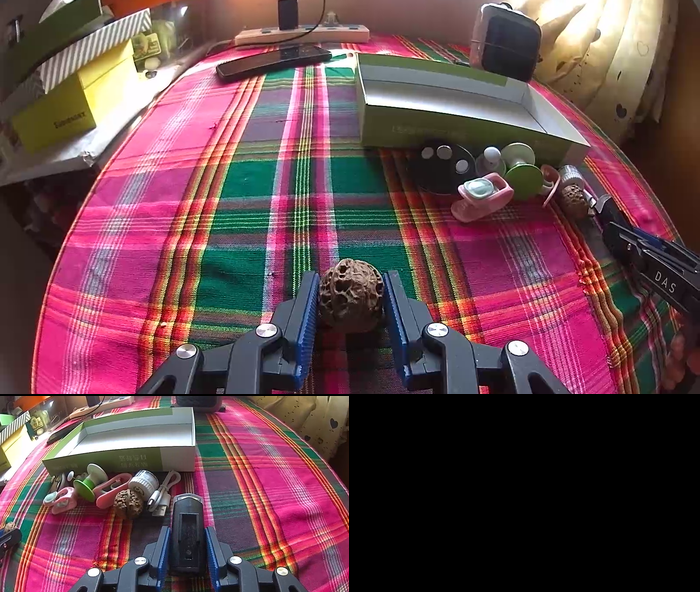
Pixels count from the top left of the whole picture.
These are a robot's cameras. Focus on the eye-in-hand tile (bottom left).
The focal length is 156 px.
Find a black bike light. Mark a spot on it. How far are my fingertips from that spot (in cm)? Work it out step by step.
Where the fingertips would meet: at (187, 534), depth: about 12.9 cm
Black bike light: at (187, 532), depth: about 10.7 cm
Ahead = object depth - fingertip depth = 10.7 - 12.9 = -2.2 cm
Right of the fingertips: about 0.0 cm
Down from the fingertips: about -0.8 cm
Straight-line distance = sqrt(ahead^2 + right^2 + down^2) = sqrt((-2.2)^2 + 0.0^2 + (-0.8)^2) = 2.3 cm
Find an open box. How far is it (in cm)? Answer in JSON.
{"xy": [126, 441], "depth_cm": 24.4}
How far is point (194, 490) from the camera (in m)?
0.17
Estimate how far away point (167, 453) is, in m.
0.17
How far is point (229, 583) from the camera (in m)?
0.06
